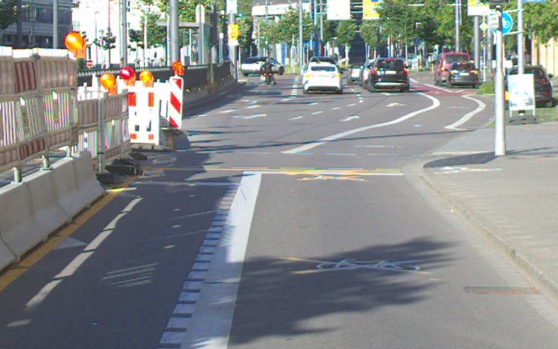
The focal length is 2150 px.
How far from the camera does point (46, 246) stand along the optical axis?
1685cm

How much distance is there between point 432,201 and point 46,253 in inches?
294

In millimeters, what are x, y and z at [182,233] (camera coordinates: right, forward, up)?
(-851, 18884, -515)

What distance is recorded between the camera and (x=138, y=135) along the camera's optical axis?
3024 centimetres

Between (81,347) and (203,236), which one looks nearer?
(81,347)

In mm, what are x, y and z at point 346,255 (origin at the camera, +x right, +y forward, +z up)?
(532, 16996, -636)

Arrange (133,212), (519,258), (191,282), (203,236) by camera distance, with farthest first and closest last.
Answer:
(133,212) > (203,236) > (519,258) > (191,282)

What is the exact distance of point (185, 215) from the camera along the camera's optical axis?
67.2 ft

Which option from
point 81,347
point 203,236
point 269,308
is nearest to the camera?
point 81,347

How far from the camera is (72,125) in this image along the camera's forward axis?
68.1ft

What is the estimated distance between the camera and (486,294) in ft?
46.9

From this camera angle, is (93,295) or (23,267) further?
(23,267)

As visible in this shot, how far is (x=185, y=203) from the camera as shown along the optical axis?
2227 centimetres

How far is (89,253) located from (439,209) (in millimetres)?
5985

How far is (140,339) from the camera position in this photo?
11788 mm

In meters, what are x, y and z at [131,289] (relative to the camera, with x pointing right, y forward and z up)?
(-0.98, 14.30, -0.76)

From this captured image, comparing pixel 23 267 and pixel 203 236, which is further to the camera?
pixel 203 236

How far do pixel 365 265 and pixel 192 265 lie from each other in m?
1.31

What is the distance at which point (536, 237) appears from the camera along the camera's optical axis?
17.7m

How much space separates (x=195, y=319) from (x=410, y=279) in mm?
2687

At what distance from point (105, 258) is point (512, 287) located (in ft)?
10.7

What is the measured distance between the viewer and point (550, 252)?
16.4 metres

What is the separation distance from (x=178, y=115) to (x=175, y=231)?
56.2 feet
